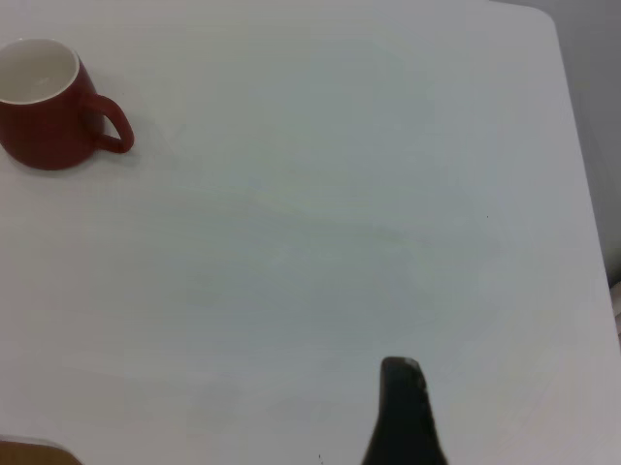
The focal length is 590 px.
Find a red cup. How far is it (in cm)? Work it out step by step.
Pixel: (52, 111)
Edge pixels: (66, 46), (66, 168)
Size in the image = 168 - 46 = 122 px
Actual size ≈ 10.7 cm
Depth = focal length * actual size / size in the image = 590 * 10.7 / 122 = 51.7 cm
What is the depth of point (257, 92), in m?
0.625
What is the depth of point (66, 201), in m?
0.539
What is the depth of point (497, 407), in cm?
47.4
